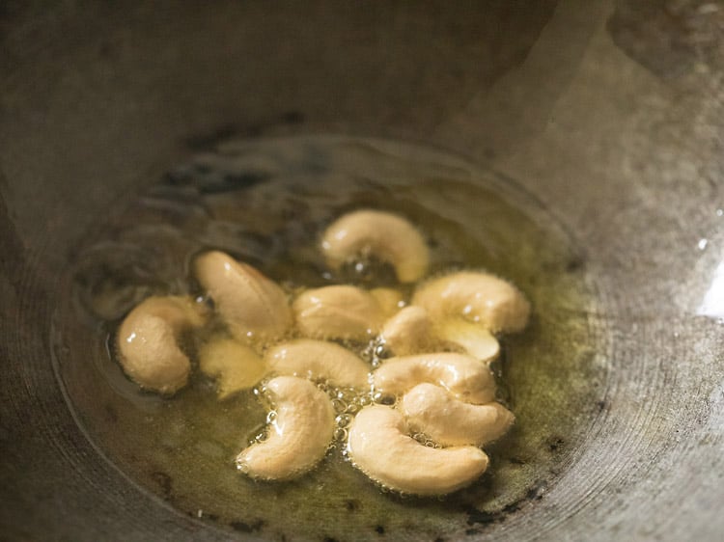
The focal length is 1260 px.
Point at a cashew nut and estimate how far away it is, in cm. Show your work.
Location: (408, 456)
Opposite edges: (349, 434), (474, 479)
Size in pixels = sqrt((474 - 349)**2 + (479 - 434)**2) = 133 px
Actual size ~ 2.5 cm
Depth = focal length * actual size / size in pixels = 1260 * 2.5 / 133 = 23.7 cm
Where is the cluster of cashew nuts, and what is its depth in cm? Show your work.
Location: (312, 355)
Opposite edges: (121, 326), (491, 378)
Size in pixels = sqrt((491 - 121)**2 + (378 - 326)**2) = 374 px
Actual size ~ 7.5 cm
Depth = focal length * actual size / size in pixels = 1260 * 7.5 / 374 = 25.3 cm
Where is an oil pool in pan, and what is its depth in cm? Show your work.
Location: (286, 248)
Opposite edges: (58, 325), (595, 333)
Size in pixels = sqrt((595 - 58)**2 + (333 - 325)**2) = 537 px
Actual size ~ 11.5 cm
Depth = focal length * actual size / size in pixels = 1260 * 11.5 / 537 = 27.0 cm
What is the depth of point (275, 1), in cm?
29.3
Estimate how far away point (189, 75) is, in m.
0.294
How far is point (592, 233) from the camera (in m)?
0.285
